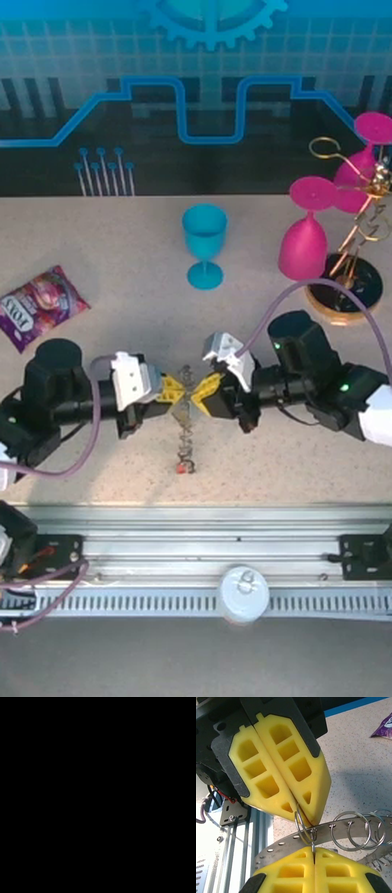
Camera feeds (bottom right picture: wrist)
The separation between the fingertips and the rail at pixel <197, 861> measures 0.34 metres.
